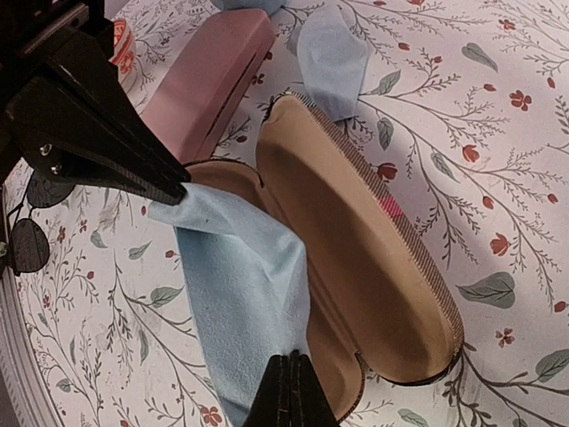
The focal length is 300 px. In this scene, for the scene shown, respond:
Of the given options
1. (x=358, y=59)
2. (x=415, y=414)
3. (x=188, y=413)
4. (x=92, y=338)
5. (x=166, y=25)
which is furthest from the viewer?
(x=166, y=25)

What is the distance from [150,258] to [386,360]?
0.174 meters

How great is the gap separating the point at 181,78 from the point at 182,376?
21.8 centimetres

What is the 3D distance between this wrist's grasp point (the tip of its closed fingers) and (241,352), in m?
0.030

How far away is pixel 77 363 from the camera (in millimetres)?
210

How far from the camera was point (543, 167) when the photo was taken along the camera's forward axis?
134 millimetres

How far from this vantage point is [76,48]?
85 millimetres

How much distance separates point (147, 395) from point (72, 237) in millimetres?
178

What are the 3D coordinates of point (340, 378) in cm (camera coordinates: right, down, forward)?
(2.7, 8.1, 13.1)

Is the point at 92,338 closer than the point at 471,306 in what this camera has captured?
No

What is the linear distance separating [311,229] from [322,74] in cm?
10.0

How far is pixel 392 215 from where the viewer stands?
0.113 m

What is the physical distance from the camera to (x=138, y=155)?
0.350 feet

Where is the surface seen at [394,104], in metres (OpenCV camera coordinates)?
(0.070, -0.069, 0.179)

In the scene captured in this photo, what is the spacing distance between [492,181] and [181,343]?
21.7 centimetres

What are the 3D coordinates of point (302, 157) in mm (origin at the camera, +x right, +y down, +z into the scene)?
(9, -28, 151)

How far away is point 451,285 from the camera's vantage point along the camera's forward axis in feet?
0.455

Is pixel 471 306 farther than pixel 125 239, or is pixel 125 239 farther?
pixel 125 239

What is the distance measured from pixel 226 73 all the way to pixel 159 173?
12.0 centimetres

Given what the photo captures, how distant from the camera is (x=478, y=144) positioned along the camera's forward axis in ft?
0.502

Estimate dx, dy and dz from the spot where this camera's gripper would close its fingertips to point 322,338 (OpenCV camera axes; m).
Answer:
(0.017, 0.011, 0.049)

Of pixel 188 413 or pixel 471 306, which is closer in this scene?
pixel 471 306

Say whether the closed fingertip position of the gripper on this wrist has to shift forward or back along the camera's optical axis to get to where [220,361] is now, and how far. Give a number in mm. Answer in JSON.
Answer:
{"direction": "forward", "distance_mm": 22}

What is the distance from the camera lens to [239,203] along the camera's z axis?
0.123m

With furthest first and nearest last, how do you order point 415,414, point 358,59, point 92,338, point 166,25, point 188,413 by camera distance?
point 166,25 → point 92,338 → point 358,59 → point 188,413 → point 415,414

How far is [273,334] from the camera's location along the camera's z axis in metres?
0.111

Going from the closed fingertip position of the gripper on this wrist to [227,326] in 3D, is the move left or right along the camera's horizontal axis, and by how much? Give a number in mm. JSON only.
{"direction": "left", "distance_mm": 26}
